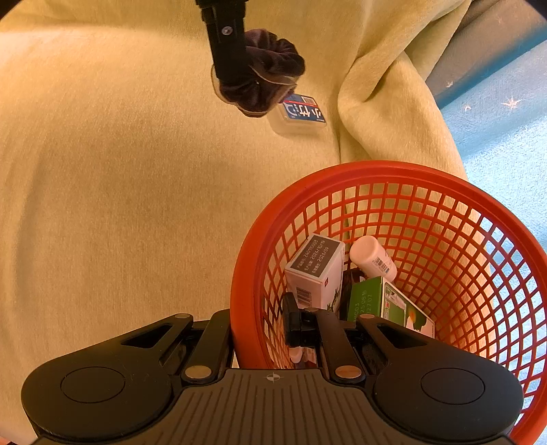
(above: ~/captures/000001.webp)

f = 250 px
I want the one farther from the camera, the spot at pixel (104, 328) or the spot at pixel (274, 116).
The spot at pixel (274, 116)
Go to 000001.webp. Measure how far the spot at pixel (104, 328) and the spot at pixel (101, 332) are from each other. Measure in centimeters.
About 0.5 cm
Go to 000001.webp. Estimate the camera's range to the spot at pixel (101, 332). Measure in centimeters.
About 18.9 cm
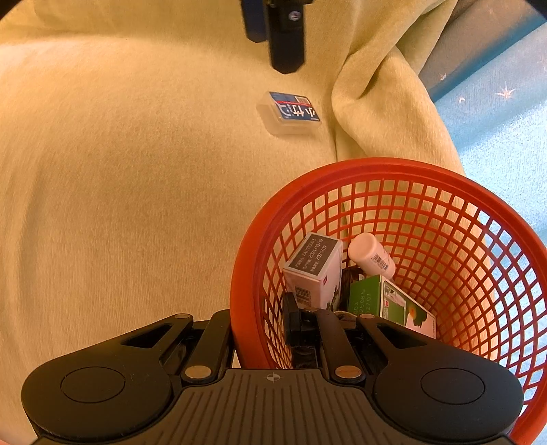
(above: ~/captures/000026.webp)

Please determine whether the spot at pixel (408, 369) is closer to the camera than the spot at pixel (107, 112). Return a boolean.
True
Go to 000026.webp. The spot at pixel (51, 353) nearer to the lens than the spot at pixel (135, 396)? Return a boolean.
False
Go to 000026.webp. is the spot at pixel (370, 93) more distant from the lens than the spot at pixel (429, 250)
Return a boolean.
True
